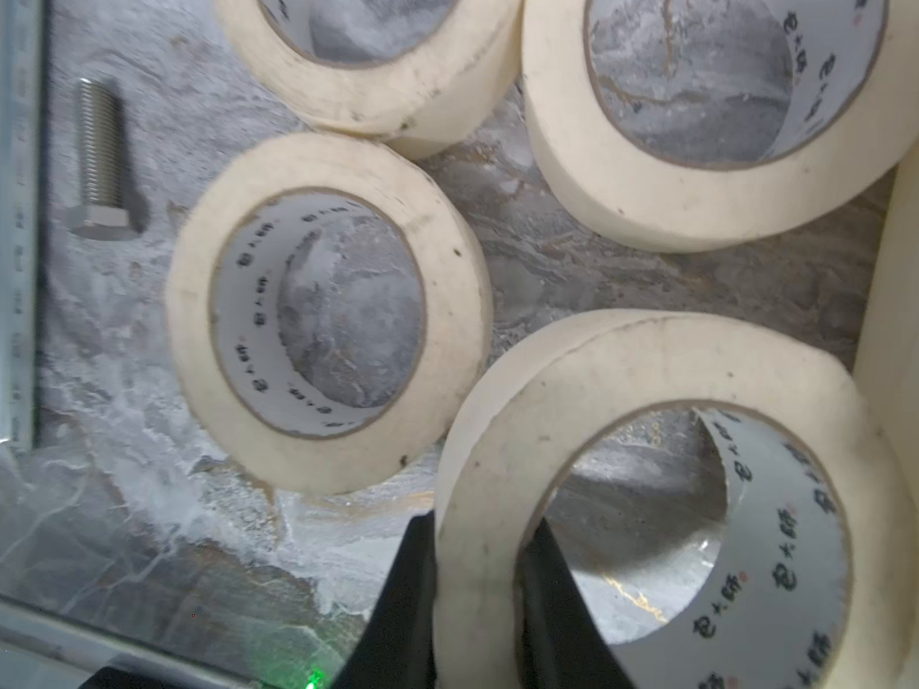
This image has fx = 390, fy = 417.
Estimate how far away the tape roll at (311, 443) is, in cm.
13.1
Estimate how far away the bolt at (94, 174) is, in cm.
16.1
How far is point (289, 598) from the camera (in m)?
0.175
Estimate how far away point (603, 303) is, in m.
0.151
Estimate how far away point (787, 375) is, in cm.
7.2
